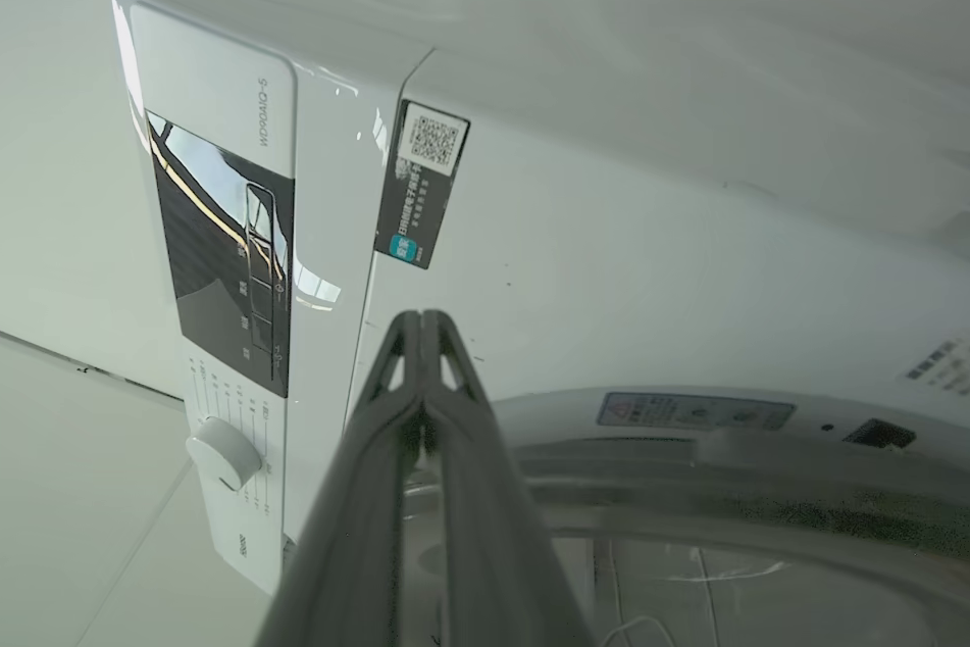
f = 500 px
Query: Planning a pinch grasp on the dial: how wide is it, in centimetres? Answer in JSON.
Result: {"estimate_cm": 5.3}
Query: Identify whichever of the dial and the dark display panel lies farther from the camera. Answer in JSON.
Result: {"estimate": "dial"}
